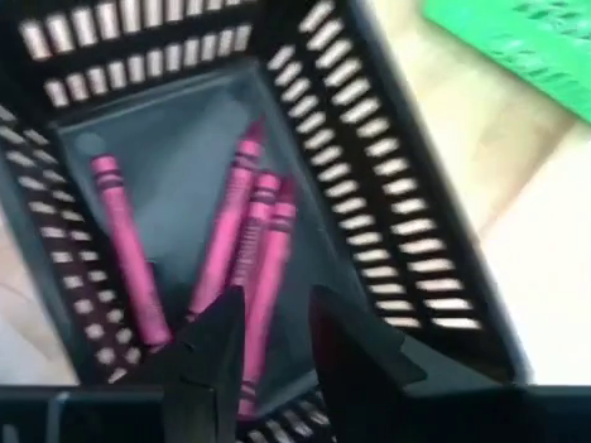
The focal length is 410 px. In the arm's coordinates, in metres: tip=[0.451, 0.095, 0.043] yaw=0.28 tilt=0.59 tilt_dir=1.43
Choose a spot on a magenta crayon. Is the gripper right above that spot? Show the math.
Magenta crayon: pixel (145, 302)
Spot straight below the gripper: (238, 300)
Error right in the image ~ -0.035 m
Error up in the image ~ -0.001 m
Image right, in the arm's axes = (cos(yaw), sin(yaw)) = (cos(0.28), sin(0.28)) = (0.961, 0.276)
Image up, in the arm's axes = (-sin(yaw), cos(yaw)) = (-0.276, 0.961)
Move = error right * image right + error up * image up = -0.035 * (0.961, 0.276) + (-0.001) * (-0.276, 0.961) = (-0.033, -0.011) m
Goal = tip + move = (0.451, 0.095) + (-0.033, -0.011) = (0.418, 0.084) m
Length of the move = sqrt((-0.033)**2 + (-0.011)**2) = 0.035 m
Lined up (within 0.02 m)? 0.035 >= 0.02, so no
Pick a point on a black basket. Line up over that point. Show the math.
Black basket: pixel (86, 77)
Spot straight below the gripper: (238, 300)
Error right in the image ~ -0.058 m
Error up in the image ~ 0.071 m
Image right, in the arm's axes = (cos(yaw), sin(yaw)) = (cos(0.28), sin(0.28)) = (0.961, 0.276)
Image up, in the arm's axes = (-sin(yaw), cos(yaw)) = (-0.276, 0.961)
Move = error right * image right + error up * image up = -0.058 * (0.961, 0.276) + 0.071 * (-0.276, 0.961) = (-0.075, 0.052) m
Goal = tip + move = (0.451, 0.095) + (-0.075, 0.052) = (0.376, 0.147) m
Length of the move = sqrt((-0.075)**2 + 0.052**2) = 0.091 m
Lined up before the move (within 0.02 m)? 0.091 >= 0.02, so no
